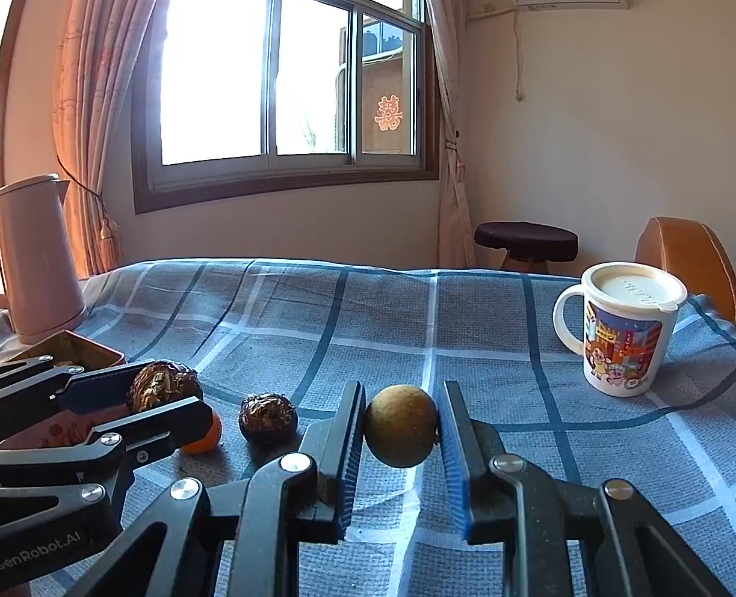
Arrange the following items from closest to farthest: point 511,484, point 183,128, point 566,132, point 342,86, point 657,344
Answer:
point 511,484, point 657,344, point 183,128, point 342,86, point 566,132

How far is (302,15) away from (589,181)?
1.905 meters

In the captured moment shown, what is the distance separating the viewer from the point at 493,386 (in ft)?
0.990

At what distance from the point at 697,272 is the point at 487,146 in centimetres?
181.5

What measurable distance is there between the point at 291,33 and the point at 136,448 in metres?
1.854

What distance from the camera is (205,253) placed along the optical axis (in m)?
1.314

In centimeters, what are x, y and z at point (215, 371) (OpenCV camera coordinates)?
(-14.3, 6.8, 31.9)

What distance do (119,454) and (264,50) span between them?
171.4cm

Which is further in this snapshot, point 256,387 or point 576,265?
point 576,265

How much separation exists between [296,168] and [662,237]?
59.86 inches

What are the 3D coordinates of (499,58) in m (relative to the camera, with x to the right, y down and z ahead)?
(0.871, -1.662, 2.038)

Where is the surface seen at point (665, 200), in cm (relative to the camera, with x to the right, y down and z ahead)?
(174.8, -58.7, 160.4)

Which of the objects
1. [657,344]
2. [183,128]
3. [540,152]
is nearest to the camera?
[657,344]

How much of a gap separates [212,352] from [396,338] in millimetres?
187

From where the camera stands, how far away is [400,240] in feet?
7.176

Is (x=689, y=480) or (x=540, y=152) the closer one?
(x=689, y=480)

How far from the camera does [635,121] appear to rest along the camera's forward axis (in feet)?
5.216

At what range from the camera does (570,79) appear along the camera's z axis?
1772mm

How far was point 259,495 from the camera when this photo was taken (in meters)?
0.068

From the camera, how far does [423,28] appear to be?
75.24 inches

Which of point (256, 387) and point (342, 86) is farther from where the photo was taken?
point (342, 86)

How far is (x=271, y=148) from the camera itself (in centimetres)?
147.2

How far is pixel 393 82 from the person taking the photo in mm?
2016
